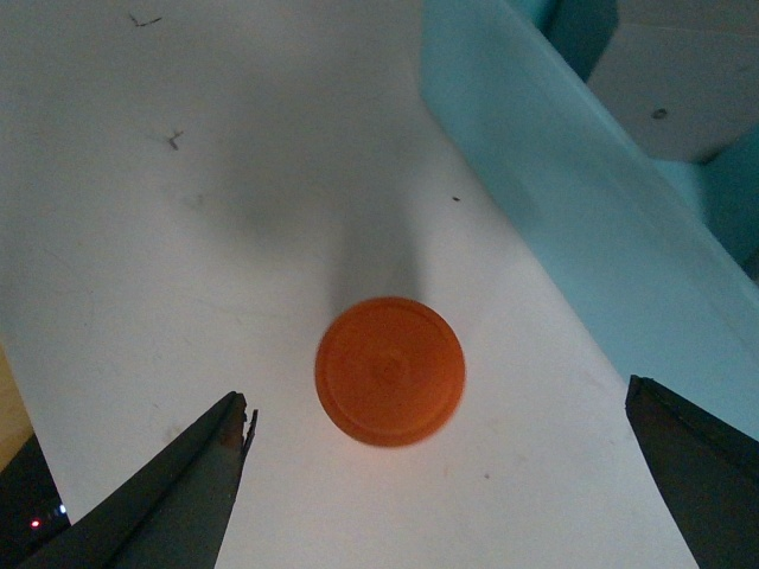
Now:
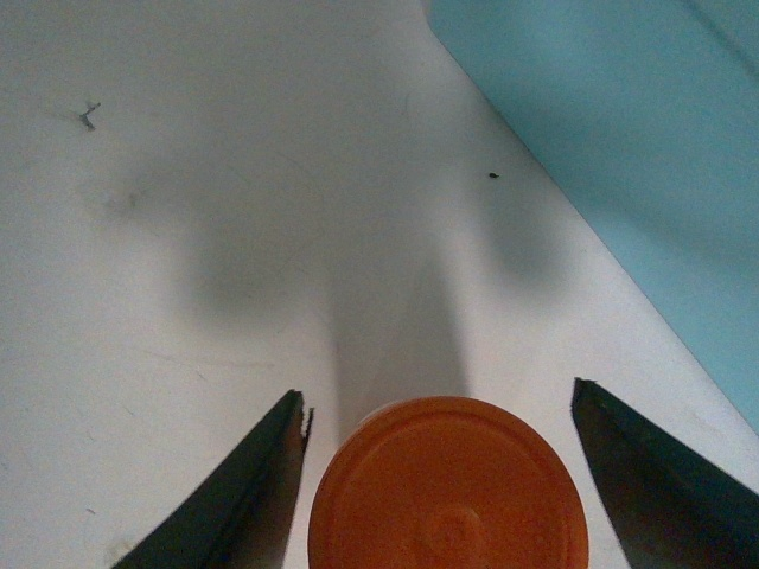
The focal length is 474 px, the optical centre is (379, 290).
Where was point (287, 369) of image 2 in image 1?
[299, 319]
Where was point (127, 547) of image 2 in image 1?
[179, 431]
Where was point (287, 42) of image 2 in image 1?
[317, 97]
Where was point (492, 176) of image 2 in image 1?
[455, 199]
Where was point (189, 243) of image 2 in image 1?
[237, 230]
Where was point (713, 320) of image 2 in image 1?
[597, 305]
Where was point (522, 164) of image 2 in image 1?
[479, 193]
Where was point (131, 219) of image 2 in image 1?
[198, 211]
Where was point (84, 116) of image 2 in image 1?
[172, 140]
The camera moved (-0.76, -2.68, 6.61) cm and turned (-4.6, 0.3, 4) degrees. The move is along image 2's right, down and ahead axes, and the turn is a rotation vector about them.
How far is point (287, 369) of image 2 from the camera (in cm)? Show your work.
Same point in image 1: (299, 319)
Lens distortion: small
Corrected for the turn = (299, 319) rotated by (4.6, -0.3, -4) degrees = (298, 287)
Shift in y = 287 - 369 = -82 px
Pixels from centre = 287 - 290 = -3 px
Depth = (focal length · move down - pixels from centre · move ahead) / shift = (474 · (-2.68) - (-3) · 6.61) / (-82) = (-1270.32 - (-19.83)) / (-82) = -1250.49 / (-82) = 15.2 cm
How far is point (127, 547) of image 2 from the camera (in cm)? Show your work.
Same point in image 1: (179, 431)
Lens distortion: small
Corrected for the turn = (179, 431) rotated by (4.6, -0.3, -4) degrees = (189, 404)
Shift in y = 404 - 547 = -143 px
Pixels from centre = 404 - 290 = 114 px
Depth = (focal length · move down - pixels from centre · move ahead) / shift = (474 · (-2.68) - 114 · 6.61) / (-143) = (-1270.32 - 753.54) / (-143) = -2023.86 / (-143) = 14.2 cm
